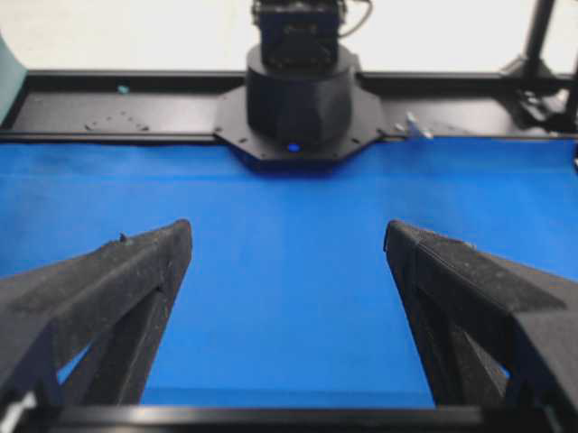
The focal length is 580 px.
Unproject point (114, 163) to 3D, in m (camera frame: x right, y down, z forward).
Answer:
(-0.178, -0.053, 0.621)

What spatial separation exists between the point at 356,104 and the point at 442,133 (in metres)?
0.107

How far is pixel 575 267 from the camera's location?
1.650ft

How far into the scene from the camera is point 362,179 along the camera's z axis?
601 mm

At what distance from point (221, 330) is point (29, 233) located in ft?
0.734

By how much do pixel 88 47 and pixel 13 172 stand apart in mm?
1069

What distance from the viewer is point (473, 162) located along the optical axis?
24.19 inches

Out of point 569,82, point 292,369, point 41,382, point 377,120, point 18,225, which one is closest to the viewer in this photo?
point 41,382

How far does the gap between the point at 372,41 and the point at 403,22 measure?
165 mm

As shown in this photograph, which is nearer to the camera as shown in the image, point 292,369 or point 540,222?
point 292,369

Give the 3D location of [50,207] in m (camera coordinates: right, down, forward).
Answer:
(-0.227, -0.005, 0.570)

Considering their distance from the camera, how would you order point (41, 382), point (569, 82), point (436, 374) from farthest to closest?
point (569, 82) → point (436, 374) → point (41, 382)

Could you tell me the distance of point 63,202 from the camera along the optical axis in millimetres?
576

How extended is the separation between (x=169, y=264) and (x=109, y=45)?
157.2 centimetres

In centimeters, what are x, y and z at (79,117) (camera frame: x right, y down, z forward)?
(-24.8, -11.8, 71.2)

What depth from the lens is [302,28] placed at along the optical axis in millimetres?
591

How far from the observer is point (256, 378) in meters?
0.416

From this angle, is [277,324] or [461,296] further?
[277,324]

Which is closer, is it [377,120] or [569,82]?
[377,120]

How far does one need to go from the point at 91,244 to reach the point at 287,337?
8.22 inches

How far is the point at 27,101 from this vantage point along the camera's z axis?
745mm

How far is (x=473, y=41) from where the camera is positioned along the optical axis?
1319mm

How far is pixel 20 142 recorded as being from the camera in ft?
2.156
